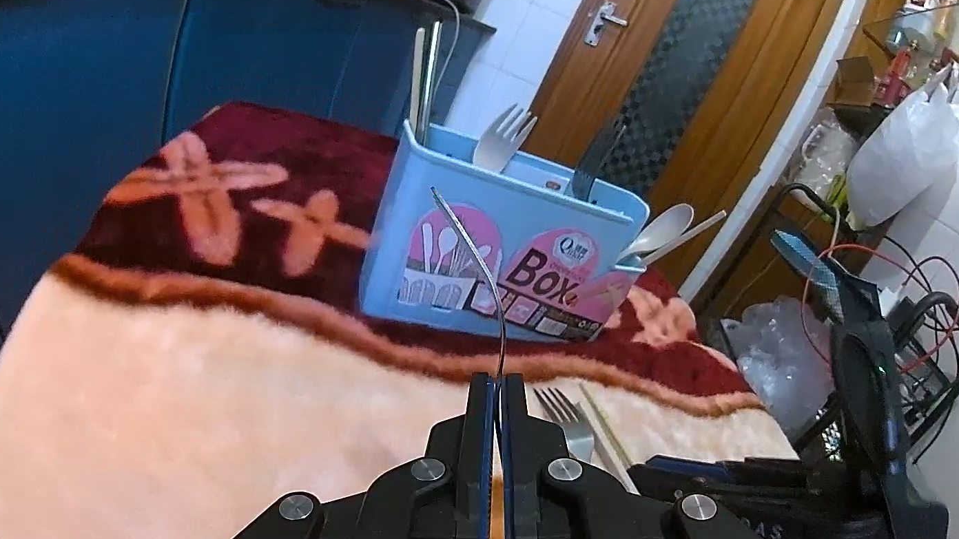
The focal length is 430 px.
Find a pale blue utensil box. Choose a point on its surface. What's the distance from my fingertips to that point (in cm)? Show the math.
Where the fingertips would meet: at (499, 385), depth ≈ 13.1 cm
Pale blue utensil box: at (550, 246), depth ≈ 25.2 cm
Ahead = object depth - fingertip depth = 25.2 - 13.1 = 12.1 cm
Right of the fingertips ≈ 3.0 cm
Down from the fingertips ≈ -5.2 cm
Distance = √(ahead² + right² + down²) = √(12.1² + 3.0² + (-5.2)²) = 13.5 cm
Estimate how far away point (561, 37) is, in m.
1.389
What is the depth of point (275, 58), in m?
0.652
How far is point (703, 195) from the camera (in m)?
1.447
